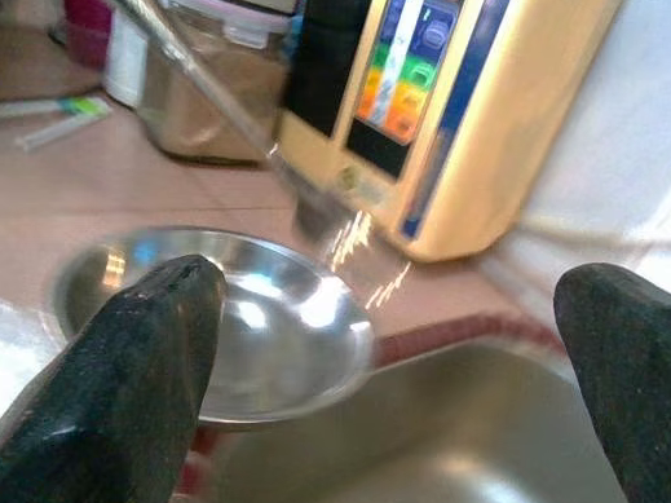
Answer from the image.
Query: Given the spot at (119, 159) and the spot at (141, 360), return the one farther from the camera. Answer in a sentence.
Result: The spot at (119, 159) is farther.
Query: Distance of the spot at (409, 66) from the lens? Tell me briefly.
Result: 0.387 m, roughly.
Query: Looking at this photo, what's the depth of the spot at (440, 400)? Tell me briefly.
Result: Roughly 0.398 m from the viewpoint.
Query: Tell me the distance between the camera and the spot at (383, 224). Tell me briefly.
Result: Somewhere near 0.422 m.
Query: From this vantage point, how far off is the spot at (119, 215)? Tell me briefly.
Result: Looks like 0.377 m.
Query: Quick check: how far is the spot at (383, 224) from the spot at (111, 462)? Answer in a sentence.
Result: They're about 0.371 m apart.
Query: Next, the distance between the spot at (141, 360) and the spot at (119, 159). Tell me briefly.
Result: About 0.430 m, straight-line.
